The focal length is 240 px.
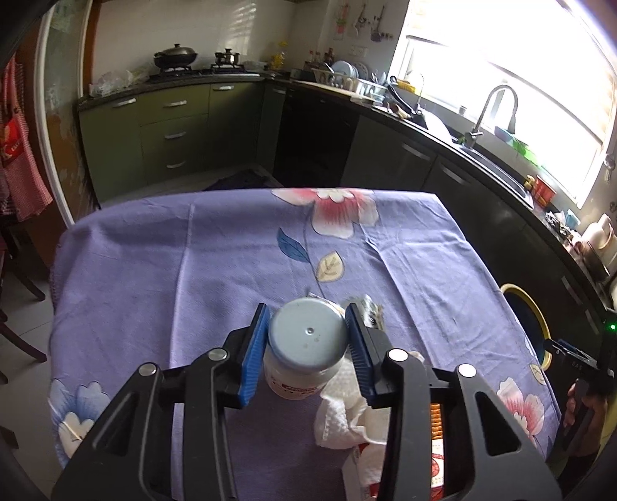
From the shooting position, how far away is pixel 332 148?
1.141 meters

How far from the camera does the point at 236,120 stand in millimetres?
1445

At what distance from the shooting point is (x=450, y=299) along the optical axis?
0.914ft

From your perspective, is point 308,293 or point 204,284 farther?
point 308,293

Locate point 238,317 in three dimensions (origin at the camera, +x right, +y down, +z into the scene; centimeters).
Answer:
(-6.4, 6.1, 21.1)

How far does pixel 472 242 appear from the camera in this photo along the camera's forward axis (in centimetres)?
72.8

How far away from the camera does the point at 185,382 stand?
63 mm

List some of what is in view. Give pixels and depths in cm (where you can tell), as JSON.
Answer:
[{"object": "white jar", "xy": [304, 347], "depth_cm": 10.4}, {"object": "crumpled paper towel", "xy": [347, 416]}, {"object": "bench", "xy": [162, 269], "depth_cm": 22.5}, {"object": "red-and-white carton", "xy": [366, 470]}]

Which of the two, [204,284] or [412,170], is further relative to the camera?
[412,170]

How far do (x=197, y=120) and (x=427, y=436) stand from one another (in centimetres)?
171.6

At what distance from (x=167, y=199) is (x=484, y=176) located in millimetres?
879

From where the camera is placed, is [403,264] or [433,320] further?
[403,264]

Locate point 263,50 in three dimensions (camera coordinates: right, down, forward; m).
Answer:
(-0.381, -1.814, 1.523)

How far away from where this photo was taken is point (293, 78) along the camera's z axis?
149.5 cm

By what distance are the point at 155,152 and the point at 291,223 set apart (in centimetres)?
147.6

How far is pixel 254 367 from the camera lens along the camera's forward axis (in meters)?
0.079

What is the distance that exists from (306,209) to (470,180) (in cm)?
69.4

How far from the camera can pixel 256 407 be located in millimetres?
157
